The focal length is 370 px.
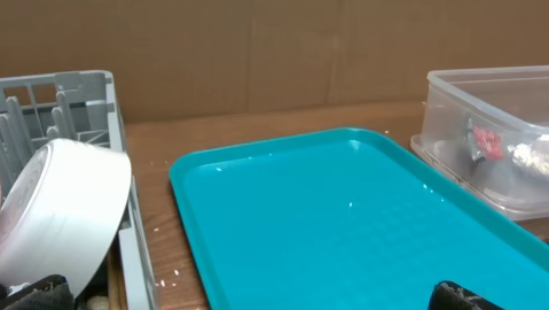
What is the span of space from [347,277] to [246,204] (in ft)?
0.440

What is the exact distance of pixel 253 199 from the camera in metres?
0.413

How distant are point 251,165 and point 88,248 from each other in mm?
278

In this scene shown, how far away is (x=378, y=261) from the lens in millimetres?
340

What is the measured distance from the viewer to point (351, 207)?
409mm

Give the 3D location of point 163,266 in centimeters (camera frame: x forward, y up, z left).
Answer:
(32.3, -9.9, 9.9)

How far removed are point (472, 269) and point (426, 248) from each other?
40 mm

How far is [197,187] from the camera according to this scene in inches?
16.81

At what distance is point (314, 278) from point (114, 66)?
0.421m

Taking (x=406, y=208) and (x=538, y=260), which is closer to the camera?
(x=538, y=260)

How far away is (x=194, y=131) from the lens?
1.852 ft

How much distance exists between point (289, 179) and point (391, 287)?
0.180 m

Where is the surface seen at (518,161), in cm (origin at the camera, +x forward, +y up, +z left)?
(38.1, -0.7, -24.2)

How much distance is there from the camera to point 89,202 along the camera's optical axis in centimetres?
22.0

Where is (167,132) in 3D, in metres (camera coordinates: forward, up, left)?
(0.557, 0.034, 0.162)

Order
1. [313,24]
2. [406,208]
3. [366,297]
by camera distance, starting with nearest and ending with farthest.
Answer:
1. [366,297]
2. [406,208]
3. [313,24]

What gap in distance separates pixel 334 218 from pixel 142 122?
357mm

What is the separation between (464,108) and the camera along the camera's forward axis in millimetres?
439

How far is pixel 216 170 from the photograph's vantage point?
0.463 meters

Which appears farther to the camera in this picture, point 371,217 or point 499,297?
point 371,217

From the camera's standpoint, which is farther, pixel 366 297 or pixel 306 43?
pixel 306 43

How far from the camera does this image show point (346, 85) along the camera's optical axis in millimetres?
667

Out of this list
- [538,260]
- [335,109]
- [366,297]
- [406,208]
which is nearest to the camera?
[366,297]
